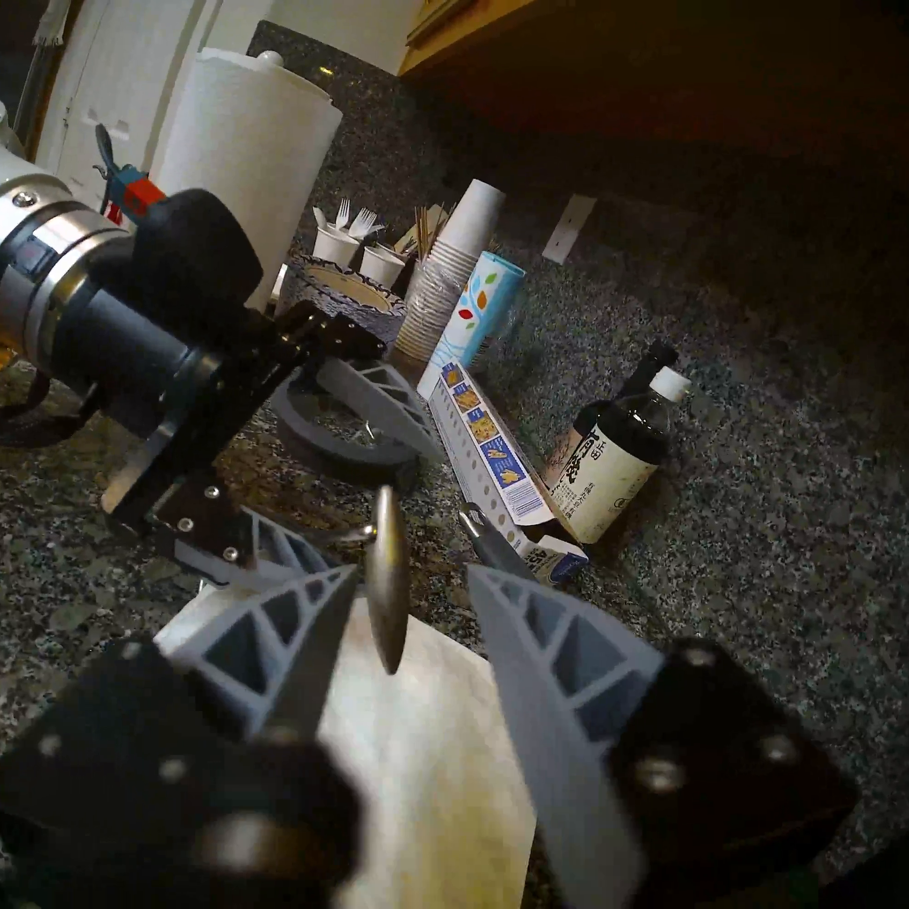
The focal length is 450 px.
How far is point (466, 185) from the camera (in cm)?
101.5
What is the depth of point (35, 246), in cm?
15.0
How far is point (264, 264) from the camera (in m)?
0.473
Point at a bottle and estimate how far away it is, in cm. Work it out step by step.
Location: (607, 468)
Edges: (591, 429), (652, 473)
Size in the image = √((652 − 591)² + (473 − 429)²) = 75 px
Physical size ≈ 6.6 cm
Distance from the camera = focal length × physical size / size in the image = 450 × 6.6 / 75 = 39.6 cm
